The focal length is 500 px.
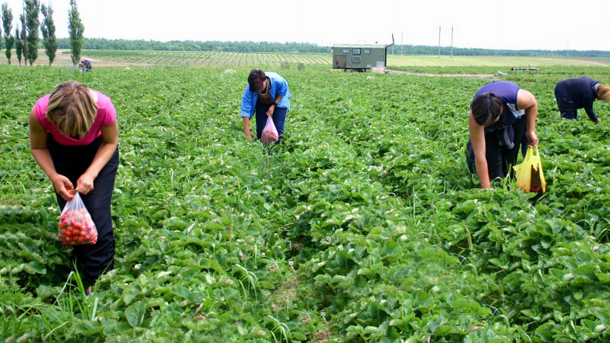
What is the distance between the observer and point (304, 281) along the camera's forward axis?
3906mm

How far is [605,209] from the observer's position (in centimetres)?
436

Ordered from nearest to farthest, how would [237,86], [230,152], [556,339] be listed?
1. [556,339]
2. [230,152]
3. [237,86]

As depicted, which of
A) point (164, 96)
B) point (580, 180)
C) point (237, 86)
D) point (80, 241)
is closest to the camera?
point (80, 241)

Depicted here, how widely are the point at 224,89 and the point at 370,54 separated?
31.2 metres

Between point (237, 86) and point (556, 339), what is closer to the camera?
point (556, 339)

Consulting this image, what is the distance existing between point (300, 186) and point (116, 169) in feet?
6.88

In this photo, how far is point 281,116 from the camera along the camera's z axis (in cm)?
760

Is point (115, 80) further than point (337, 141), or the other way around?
point (115, 80)

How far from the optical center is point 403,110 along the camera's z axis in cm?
1190

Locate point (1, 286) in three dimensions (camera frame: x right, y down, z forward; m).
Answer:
(-1.81, 0.69, 2.97)

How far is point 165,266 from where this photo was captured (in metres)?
3.25

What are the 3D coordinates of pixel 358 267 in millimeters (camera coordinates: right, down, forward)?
(370, 673, 3448)

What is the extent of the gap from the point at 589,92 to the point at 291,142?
4.86 meters

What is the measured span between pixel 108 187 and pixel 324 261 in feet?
5.50

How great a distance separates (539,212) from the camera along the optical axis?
442 cm

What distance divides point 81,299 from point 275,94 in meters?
4.51

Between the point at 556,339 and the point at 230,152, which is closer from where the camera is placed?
the point at 556,339

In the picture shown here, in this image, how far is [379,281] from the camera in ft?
10.7

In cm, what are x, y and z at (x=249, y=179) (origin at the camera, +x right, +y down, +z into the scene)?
(-60, 9, 541)

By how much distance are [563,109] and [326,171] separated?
5432mm

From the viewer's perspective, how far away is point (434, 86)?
800 inches

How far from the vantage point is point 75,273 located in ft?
11.5
